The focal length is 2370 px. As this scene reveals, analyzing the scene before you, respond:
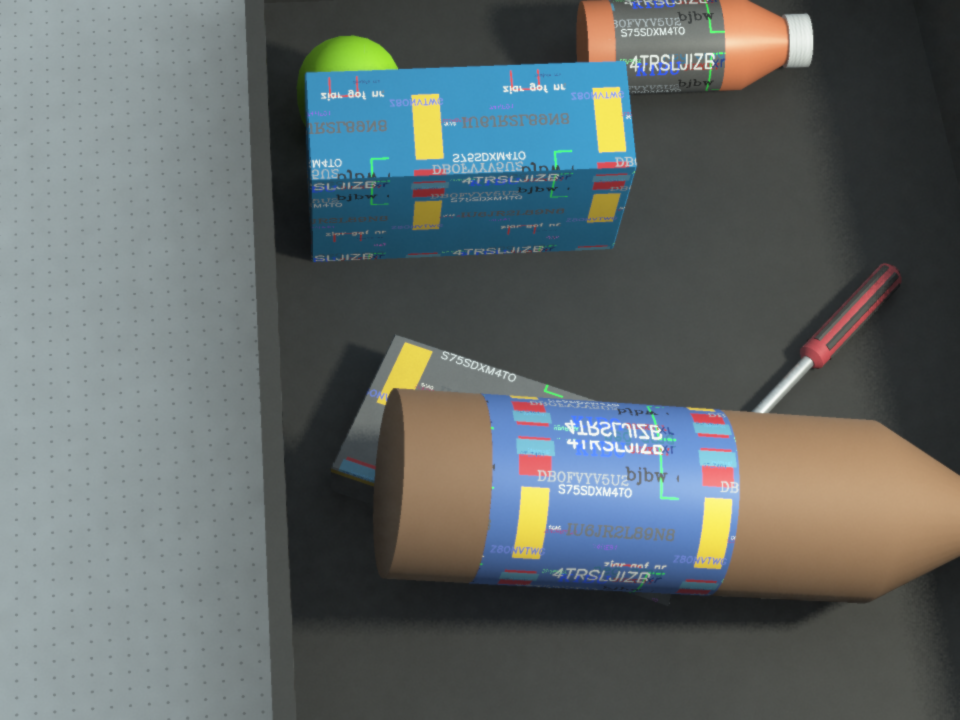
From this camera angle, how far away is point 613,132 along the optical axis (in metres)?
1.193

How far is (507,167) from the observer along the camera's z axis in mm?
1183

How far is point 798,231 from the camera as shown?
1.297 meters

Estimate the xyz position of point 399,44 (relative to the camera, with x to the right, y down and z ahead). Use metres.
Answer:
(-0.046, -0.181, 1.361)

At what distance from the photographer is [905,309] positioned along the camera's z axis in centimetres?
127.1

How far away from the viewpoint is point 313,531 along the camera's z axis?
1180 mm

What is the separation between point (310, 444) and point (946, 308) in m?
0.351

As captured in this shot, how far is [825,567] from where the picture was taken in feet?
3.591

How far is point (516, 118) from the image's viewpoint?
1.193m

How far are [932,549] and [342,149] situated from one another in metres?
0.348

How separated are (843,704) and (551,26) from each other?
45.0 centimetres

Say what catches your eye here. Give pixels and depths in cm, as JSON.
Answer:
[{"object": "screwdriver", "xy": [838, 329], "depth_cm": 124.3}, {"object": "box", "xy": [467, 160], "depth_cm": 118.3}]

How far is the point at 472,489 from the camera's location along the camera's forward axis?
1.055 meters

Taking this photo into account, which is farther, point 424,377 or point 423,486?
point 424,377

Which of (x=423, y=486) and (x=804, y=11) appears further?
(x=804, y=11)

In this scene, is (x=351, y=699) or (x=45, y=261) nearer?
(x=351, y=699)

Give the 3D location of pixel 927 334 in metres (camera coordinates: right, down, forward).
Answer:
(0.239, -0.014, 1.262)

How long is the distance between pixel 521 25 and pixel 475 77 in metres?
0.183
